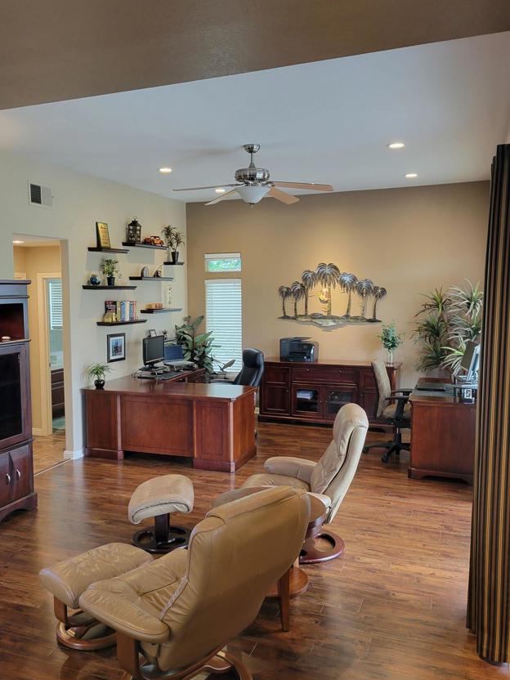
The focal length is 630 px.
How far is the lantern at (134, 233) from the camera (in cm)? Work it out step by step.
Opposite edges: (134, 218), (134, 245)
True span ≈ 33.4 cm
Span in the image = 245 − 218 = 27 px
Distance from the camera = focal length × true span ÷ span in the image = 630 × 33.4 ÷ 27 = 779.3 cm
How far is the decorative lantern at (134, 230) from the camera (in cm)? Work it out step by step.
Opposite edges: (134, 218), (134, 245)
True span ≈ 33.4 cm
Span in the image = 245 − 218 = 27 px
Distance from the camera = focal length × true span ÷ span in the image = 630 × 33.4 ÷ 27 = 779.3 cm
